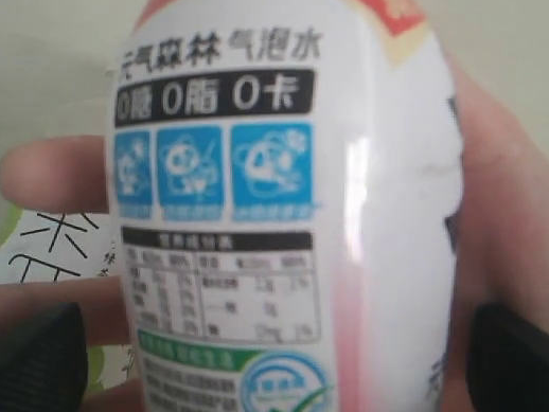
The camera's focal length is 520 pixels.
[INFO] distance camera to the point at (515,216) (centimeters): 10.3
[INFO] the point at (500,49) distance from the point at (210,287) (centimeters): 22.5
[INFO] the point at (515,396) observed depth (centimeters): 10.1
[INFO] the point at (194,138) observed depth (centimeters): 7.6
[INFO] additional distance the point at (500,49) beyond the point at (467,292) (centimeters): 13.3
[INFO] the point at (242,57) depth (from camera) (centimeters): 7.5
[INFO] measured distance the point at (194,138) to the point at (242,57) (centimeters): 1.4
